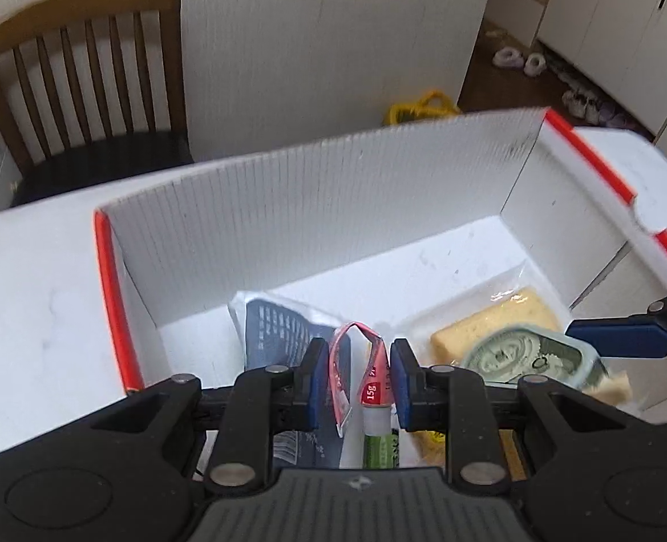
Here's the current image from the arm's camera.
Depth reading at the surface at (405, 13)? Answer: 968 mm
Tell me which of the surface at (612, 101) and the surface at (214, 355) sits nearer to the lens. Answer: the surface at (214, 355)
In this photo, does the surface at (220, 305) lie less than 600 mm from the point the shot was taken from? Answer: yes
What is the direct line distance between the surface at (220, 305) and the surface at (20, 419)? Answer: 158 mm
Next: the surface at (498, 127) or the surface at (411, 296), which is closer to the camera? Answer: the surface at (498, 127)
